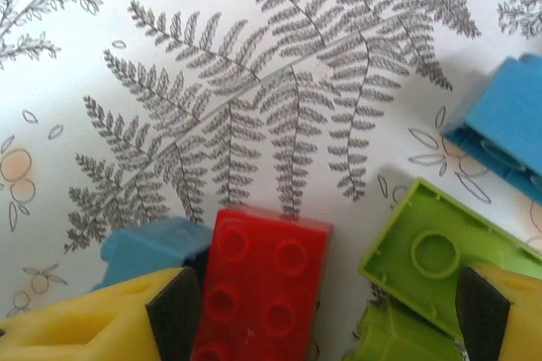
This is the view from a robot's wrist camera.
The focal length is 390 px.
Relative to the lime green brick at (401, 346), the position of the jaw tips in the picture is higher.
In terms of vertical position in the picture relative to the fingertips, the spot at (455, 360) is further down.
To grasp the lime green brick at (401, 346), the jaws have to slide right.
